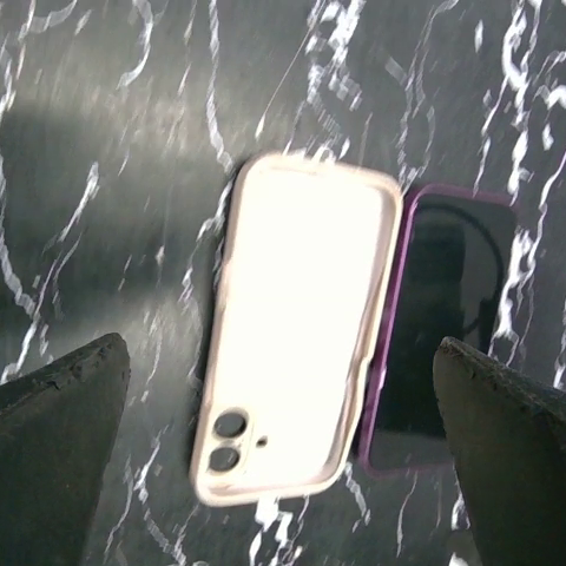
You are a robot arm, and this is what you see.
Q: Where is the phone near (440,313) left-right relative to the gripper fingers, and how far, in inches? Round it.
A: right 3 in
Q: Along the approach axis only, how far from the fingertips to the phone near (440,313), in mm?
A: 73 mm
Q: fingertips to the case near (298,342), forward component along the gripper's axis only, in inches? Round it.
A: 2 in
